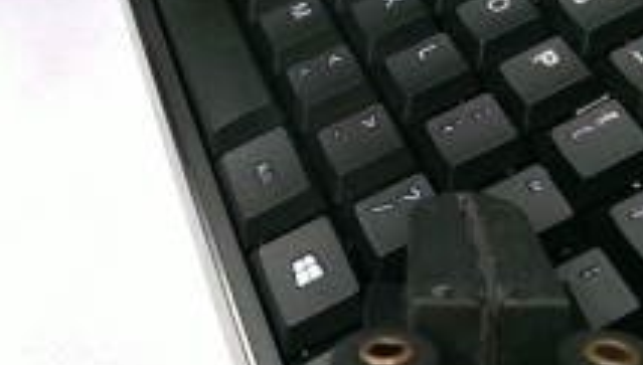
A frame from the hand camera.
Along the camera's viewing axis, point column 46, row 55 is 19.5 centimeters out.
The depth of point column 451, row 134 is 12.3 centimeters.
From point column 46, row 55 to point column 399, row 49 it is 10.8 centimeters.
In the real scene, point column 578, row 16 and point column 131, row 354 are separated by 11.3 centimeters, point to point.
